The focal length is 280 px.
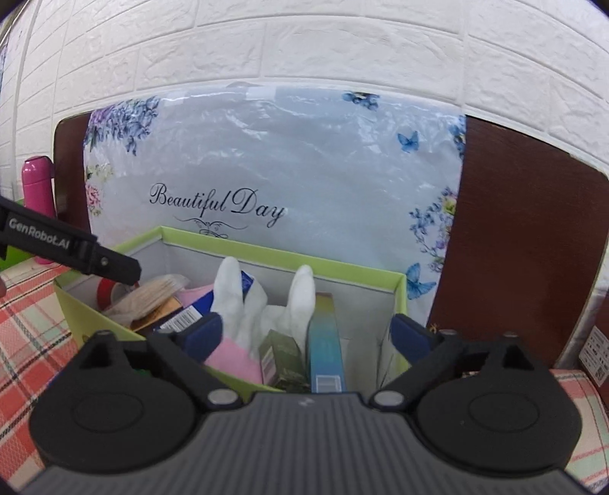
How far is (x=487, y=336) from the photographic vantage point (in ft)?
0.81

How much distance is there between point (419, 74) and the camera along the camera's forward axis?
212mm

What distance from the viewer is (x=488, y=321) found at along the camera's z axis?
243 millimetres

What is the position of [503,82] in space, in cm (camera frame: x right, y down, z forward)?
(19.2, -16.1, 18.8)

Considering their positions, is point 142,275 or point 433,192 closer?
point 433,192

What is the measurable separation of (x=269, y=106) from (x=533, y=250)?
289 millimetres

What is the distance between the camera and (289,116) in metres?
0.23

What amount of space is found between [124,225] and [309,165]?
26.9 cm

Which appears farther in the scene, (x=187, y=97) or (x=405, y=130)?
(x=187, y=97)

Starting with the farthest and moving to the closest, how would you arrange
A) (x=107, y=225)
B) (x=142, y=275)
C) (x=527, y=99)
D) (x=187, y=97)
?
(x=107, y=225)
(x=142, y=275)
(x=187, y=97)
(x=527, y=99)

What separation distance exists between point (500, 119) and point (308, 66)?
0.639ft

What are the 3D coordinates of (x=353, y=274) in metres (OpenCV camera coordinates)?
(0.043, 0.024, 0.258)

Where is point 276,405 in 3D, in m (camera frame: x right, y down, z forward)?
(-0.006, 0.034, 0.055)

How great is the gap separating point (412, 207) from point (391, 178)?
0.104 feet

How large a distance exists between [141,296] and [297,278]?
0.14m

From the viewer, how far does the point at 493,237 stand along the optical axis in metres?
0.22

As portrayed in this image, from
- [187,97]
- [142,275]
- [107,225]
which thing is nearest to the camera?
[187,97]

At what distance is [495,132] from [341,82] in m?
0.15

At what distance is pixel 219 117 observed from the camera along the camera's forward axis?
0.826 feet

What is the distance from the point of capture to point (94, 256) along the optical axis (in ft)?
0.38

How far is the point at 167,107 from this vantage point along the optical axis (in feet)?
0.86

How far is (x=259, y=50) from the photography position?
0.24m
